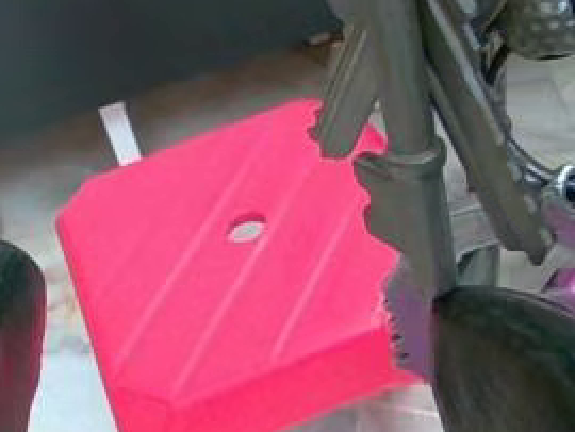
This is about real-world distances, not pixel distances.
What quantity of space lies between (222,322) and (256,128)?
218 millimetres

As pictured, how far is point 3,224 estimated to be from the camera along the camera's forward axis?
1.370 m

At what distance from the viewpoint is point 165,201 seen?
2.190ft

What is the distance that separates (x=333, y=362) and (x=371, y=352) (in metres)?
0.026

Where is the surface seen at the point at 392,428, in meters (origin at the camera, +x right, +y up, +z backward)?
(0.116, -0.239, -0.990)

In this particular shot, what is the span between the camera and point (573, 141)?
51.63 inches

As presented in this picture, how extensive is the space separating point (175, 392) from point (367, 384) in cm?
12.6

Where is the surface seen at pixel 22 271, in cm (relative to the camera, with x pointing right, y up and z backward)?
(-2.9, -0.6, -9.2)

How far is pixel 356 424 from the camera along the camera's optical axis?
3.278ft

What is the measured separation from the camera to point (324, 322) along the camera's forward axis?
1.802 feet

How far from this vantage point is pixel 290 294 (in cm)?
57.1

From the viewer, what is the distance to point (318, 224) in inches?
24.44

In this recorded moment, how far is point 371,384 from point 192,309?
0.413 feet

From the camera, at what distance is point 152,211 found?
66.1cm

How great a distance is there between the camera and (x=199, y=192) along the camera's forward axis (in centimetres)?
67.0

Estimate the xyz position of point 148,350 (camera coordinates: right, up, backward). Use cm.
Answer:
(-9.1, -8.7, -55.3)
